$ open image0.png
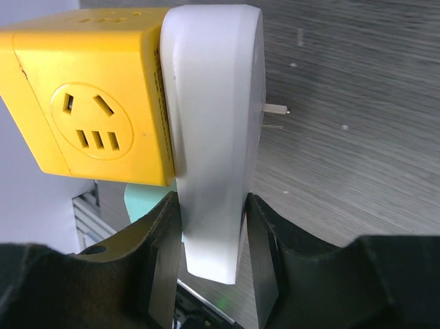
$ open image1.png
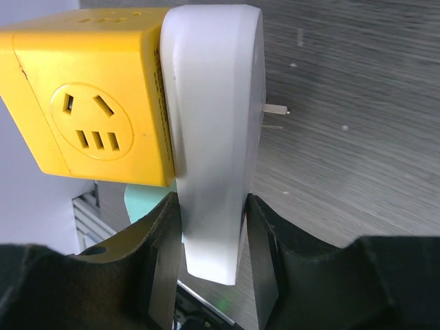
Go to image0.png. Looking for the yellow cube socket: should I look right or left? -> left
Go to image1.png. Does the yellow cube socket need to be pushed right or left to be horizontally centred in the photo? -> right
